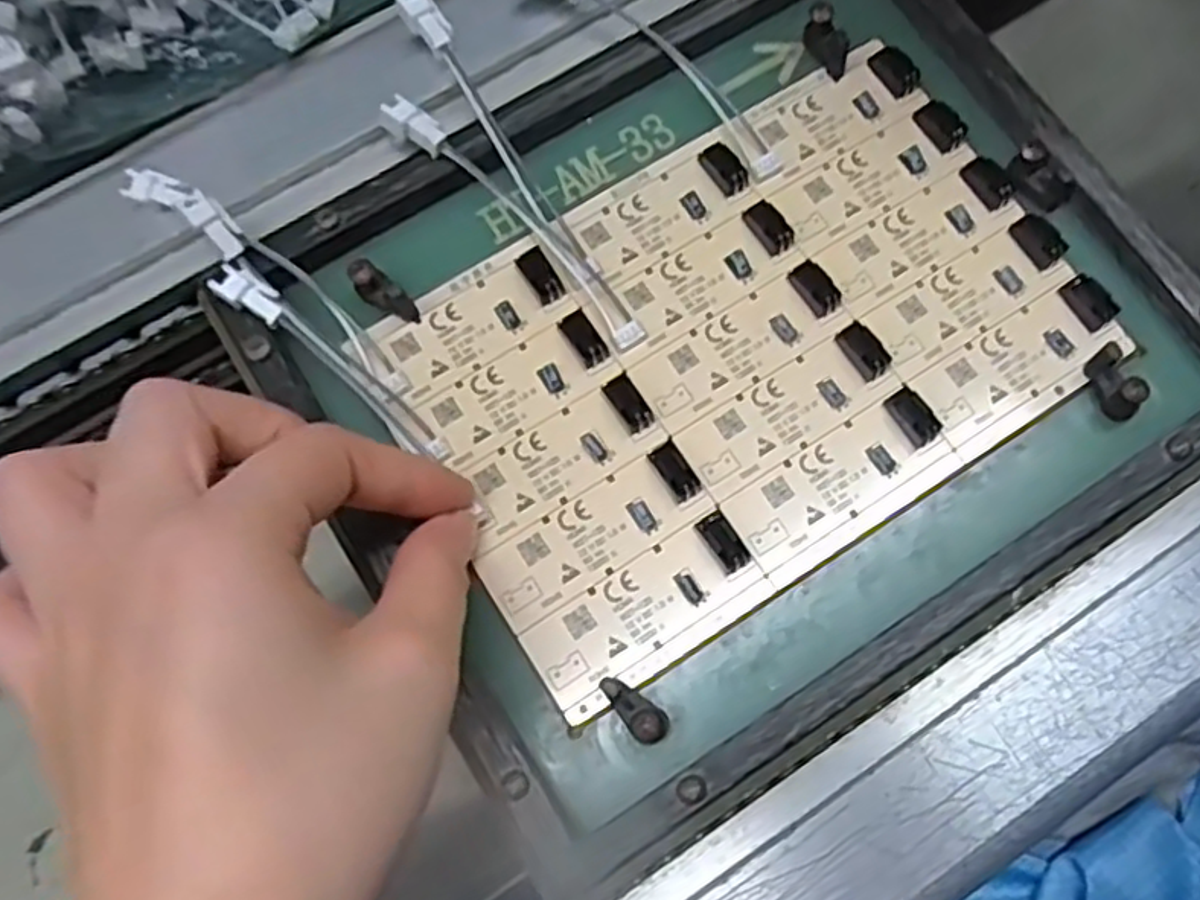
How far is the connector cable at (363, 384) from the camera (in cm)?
24.7
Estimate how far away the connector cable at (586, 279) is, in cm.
25.5
